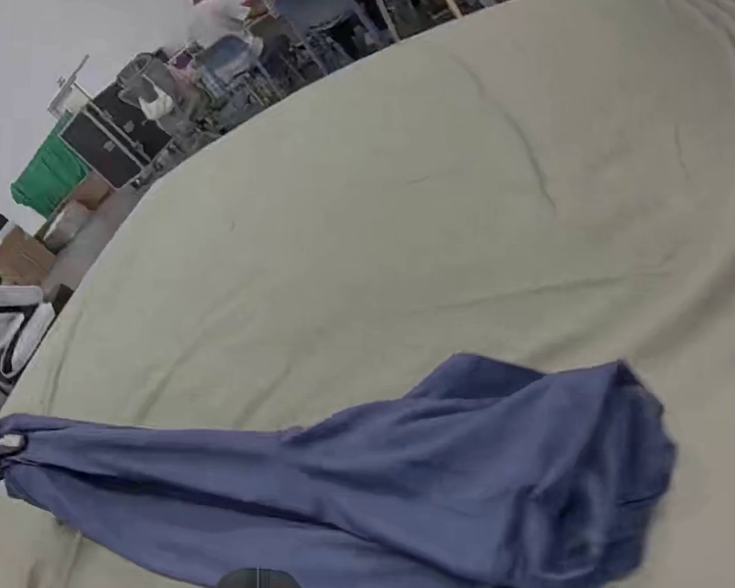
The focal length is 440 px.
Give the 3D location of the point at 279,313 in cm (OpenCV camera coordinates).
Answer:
(-10.5, 2.2, 52.4)

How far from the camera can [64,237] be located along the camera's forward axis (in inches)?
253.20

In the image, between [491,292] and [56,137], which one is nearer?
[491,292]

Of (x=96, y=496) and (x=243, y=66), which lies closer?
(x=96, y=496)

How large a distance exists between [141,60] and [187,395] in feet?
12.77

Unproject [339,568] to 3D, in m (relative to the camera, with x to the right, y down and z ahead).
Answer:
(-0.011, 0.183, 0.259)

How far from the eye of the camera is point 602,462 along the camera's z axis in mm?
228

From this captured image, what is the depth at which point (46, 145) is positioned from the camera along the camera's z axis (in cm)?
674.1

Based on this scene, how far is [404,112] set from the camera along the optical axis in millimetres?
761

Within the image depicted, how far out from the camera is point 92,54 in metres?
5.76

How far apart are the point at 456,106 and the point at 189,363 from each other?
0.56 m

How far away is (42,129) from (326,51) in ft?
23.27

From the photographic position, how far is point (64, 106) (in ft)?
21.27

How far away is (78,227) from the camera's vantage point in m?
6.62

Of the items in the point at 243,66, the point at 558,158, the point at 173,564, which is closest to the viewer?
the point at 173,564

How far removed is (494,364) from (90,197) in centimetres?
847.8

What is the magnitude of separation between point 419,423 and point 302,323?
0.22m

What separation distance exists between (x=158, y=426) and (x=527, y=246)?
464mm

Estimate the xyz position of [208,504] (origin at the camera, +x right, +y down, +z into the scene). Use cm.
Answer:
(-13.6, 18.4, 33.9)

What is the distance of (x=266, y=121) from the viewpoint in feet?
4.20

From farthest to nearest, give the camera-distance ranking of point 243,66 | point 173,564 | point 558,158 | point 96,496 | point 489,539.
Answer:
point 243,66, point 558,158, point 96,496, point 173,564, point 489,539

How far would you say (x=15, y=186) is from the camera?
710.2cm

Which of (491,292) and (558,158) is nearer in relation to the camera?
(491,292)
